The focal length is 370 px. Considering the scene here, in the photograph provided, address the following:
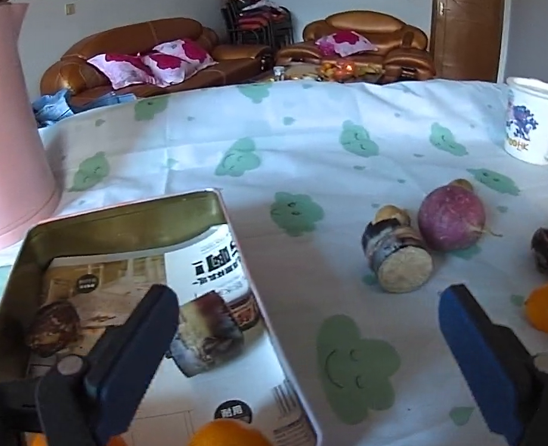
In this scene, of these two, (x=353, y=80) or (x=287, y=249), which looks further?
(x=353, y=80)

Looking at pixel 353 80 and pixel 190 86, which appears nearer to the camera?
pixel 353 80

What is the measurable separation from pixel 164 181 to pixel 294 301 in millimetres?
211

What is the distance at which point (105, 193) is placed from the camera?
1.132 feet

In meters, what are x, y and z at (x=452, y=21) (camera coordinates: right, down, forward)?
(2.013, -2.285, 3.332)

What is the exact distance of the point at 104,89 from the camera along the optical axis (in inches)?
80.71

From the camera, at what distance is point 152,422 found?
156 mm

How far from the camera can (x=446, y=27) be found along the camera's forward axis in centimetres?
339.7

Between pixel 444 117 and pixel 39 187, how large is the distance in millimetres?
495

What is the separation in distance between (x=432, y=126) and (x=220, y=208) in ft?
1.078

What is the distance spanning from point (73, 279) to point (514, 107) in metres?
0.498

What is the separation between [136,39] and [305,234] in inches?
117.94

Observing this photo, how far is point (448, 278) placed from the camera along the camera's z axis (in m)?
0.229

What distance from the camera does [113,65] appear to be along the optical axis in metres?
2.121

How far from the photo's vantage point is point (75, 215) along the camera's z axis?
23.9 centimetres

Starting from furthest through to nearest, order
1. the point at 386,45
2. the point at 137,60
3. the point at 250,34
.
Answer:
the point at 250,34, the point at 386,45, the point at 137,60

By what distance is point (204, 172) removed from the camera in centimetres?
38.1

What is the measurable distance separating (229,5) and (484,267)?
437.1 centimetres

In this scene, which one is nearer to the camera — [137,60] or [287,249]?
[287,249]

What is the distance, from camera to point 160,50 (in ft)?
8.670

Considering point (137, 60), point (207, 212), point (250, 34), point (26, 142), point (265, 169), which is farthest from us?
point (250, 34)

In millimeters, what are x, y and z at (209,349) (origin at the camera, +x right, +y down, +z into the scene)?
(-31, 60, 164)

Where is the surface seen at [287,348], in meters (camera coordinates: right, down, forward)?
(0.006, 0.070, 0.197)
